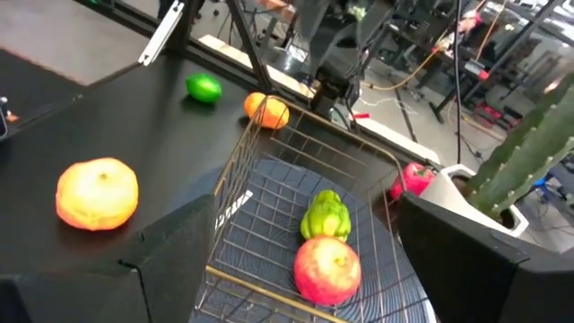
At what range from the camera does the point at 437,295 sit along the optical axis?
8.3 cm

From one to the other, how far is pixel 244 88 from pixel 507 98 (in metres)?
5.130

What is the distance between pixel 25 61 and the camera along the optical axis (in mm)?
433

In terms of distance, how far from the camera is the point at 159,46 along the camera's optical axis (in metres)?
0.576

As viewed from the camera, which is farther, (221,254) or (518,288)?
(221,254)

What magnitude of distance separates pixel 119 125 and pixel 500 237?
0.462m

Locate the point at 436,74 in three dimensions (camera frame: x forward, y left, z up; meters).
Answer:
(4.191, -2.201, 1.236)

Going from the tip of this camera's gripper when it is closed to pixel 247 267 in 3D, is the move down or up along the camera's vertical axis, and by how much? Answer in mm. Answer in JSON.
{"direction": "down", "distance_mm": 108}

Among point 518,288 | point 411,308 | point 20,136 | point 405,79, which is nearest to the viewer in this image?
point 518,288

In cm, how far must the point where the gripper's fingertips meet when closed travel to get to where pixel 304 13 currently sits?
25.3

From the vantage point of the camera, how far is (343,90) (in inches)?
25.74

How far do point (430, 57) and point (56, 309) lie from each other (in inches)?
177.16

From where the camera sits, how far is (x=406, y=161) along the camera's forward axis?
0.719m

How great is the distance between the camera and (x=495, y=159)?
418 mm

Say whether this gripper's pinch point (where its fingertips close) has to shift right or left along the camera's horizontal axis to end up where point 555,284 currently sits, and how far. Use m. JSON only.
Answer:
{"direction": "right", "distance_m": 0.037}

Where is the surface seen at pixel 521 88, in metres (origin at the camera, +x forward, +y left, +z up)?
(4.233, -3.489, 1.055)

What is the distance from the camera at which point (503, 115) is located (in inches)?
176.20

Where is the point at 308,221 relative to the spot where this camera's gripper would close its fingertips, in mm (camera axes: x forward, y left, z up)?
(277, -22, -62)

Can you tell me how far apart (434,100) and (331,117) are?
4.166 m

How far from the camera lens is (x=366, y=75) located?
13.197 ft

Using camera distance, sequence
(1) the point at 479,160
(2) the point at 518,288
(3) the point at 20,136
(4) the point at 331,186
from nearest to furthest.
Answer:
1. (2) the point at 518,288
2. (3) the point at 20,136
3. (4) the point at 331,186
4. (1) the point at 479,160

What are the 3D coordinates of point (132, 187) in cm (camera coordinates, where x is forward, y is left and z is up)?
(31.0, 16.3, -2.9)

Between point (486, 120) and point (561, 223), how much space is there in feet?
6.802

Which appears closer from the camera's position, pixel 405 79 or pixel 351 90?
pixel 351 90

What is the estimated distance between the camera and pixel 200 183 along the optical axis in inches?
15.98

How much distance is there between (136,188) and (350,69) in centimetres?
46.4

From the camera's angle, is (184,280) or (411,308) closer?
(184,280)
